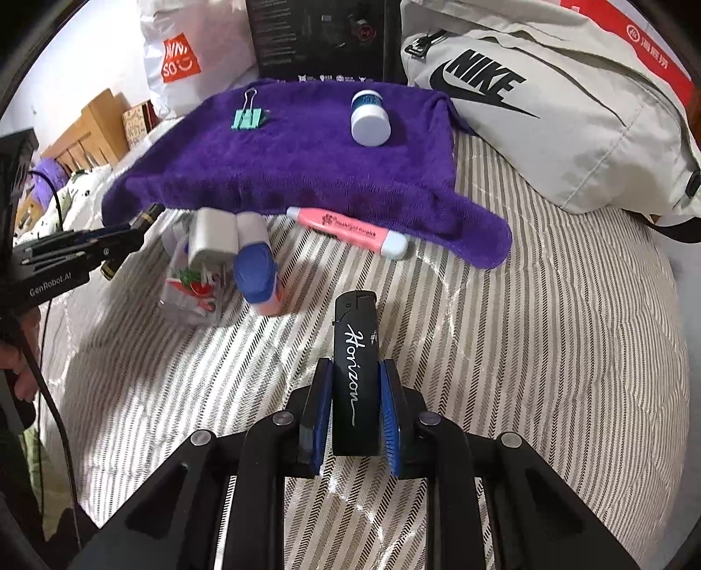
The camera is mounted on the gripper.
[INFO] Euclidean distance the striped bedcover located at column 548, row 351 to the white charger plug located at column 215, row 235: 213 millimetres
[INFO] Euclidean distance the point at column 150, row 212 to the point at column 350, row 505: 255 millimetres
[INFO] Euclidean distance the point at column 369, row 167 to the black lighter located at column 356, row 373: 174 millimetres
[INFO] Euclidean distance the pink highlighter located at column 351, row 228 to the point at column 280, row 433: 134 millimetres
[INFO] Euclidean distance the point at column 227, row 339 to the point at column 400, row 443: 125 millimetres
[INFO] the striped bedcover located at column 548, row 351 compared to the black lighter located at column 356, row 373, nearer: the black lighter
[INFO] the pink highlighter located at column 351, row 228 z distance from camera: 171 millimetres
[INFO] the white charger plug located at column 215, row 235 distance to camera: 130 millimetres
